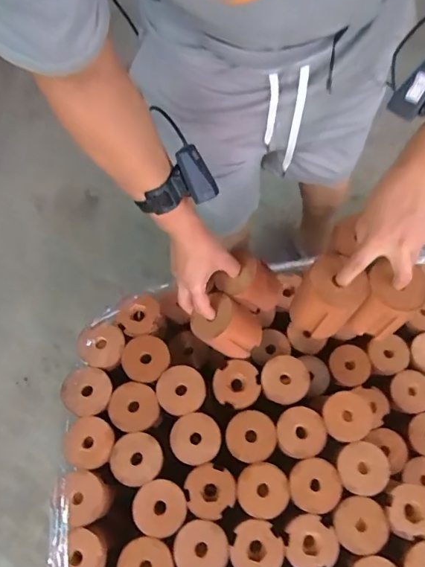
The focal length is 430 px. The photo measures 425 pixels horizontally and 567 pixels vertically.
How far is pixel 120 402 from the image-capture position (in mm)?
679

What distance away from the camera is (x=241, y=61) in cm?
54.7

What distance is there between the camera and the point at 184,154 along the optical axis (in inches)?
21.25

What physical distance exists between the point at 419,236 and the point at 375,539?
436mm

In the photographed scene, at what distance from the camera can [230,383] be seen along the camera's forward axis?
2.296 feet

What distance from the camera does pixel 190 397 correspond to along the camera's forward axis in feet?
2.253

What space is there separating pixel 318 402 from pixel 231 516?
258mm

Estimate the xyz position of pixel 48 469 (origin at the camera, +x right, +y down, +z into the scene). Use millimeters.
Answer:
(-421, 481, 1101)

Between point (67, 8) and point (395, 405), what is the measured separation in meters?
0.739

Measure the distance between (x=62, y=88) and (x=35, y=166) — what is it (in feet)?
3.845

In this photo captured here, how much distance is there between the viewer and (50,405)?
1.159 m

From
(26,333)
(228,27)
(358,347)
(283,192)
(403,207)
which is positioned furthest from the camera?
(283,192)

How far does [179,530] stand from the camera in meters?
0.610

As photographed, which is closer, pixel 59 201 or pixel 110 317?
pixel 110 317

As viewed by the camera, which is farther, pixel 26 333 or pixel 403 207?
pixel 26 333

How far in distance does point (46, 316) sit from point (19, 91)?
78.3 centimetres

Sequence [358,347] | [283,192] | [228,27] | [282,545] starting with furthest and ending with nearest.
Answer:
[283,192], [358,347], [282,545], [228,27]

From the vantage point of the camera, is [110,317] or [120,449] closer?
[120,449]

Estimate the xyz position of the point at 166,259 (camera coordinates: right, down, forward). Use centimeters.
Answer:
(-12.8, -6.6, 121.4)

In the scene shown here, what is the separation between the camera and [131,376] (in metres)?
0.696

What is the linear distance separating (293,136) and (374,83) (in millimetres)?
154

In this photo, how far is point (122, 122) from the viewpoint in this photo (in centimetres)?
46.6

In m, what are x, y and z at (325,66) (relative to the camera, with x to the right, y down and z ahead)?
(0.152, -0.290, 0.594)
